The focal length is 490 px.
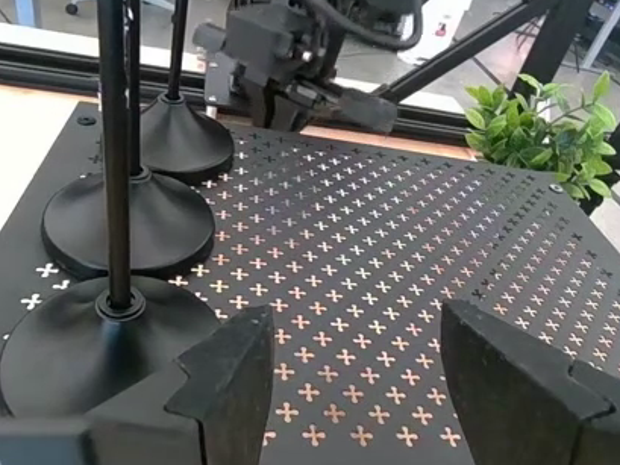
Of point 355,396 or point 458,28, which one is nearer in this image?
point 355,396

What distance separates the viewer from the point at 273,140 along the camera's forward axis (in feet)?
0.96

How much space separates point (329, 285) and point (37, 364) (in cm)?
11.2

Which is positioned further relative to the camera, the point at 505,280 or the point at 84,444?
the point at 505,280

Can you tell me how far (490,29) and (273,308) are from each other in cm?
53.7

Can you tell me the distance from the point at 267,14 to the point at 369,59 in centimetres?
279.7

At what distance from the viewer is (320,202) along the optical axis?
256 mm

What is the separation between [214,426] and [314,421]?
107 millimetres

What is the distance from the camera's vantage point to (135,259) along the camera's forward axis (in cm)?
18.3

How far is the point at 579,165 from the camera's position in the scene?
45.0 cm

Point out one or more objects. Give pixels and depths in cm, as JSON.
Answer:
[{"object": "holders", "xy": [112, 344], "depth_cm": 14.0}]

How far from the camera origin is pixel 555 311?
23.3 centimetres

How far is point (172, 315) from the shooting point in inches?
6.15

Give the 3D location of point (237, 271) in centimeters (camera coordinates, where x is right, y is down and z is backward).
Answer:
(-3.0, 1.6, -20.5)

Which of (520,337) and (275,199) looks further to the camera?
(275,199)

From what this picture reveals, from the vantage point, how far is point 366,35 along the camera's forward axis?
339mm

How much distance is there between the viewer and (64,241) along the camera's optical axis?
185 mm

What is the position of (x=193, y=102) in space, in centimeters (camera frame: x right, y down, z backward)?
(-13.7, -15.3, -57.9)
